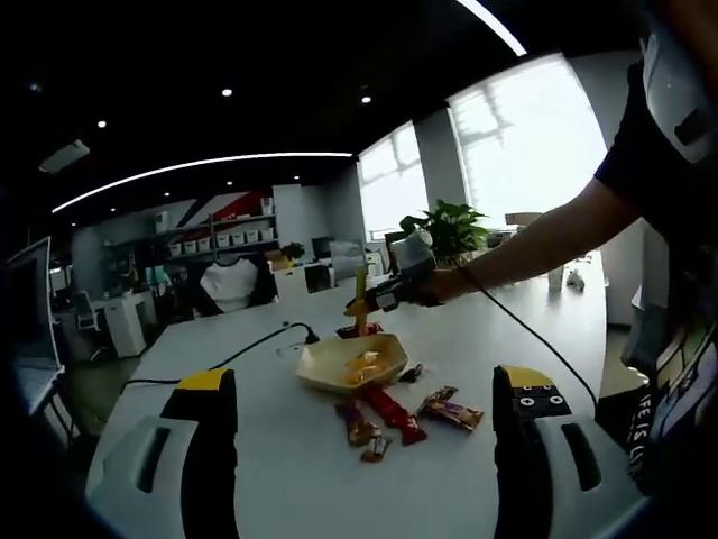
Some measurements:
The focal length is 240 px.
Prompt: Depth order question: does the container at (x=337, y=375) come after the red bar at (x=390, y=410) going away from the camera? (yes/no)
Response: yes

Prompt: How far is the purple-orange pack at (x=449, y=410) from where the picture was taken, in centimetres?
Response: 24.4 centimetres

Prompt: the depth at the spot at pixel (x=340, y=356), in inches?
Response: 18.6 inches

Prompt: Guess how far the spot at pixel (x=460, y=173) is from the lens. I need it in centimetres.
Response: 244.5 centimetres

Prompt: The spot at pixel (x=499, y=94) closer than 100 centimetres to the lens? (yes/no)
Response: no

